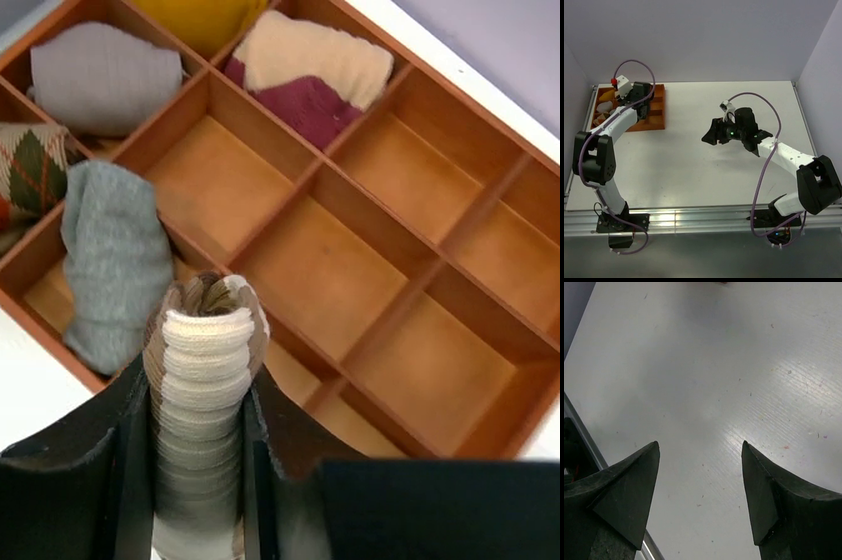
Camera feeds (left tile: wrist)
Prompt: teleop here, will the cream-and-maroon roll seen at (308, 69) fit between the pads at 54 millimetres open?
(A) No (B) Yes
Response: A

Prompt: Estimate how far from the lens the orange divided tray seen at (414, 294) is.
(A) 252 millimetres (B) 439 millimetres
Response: A

